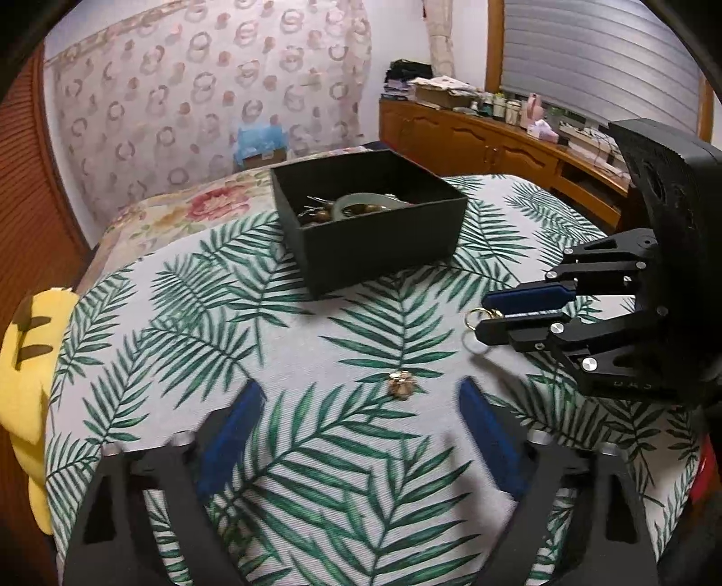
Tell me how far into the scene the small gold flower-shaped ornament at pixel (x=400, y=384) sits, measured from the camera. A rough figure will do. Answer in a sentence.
The range from the camera to the small gold flower-shaped ornament at pixel (x=400, y=384) is 14 centimeters.
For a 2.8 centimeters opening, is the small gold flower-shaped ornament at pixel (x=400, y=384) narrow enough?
yes
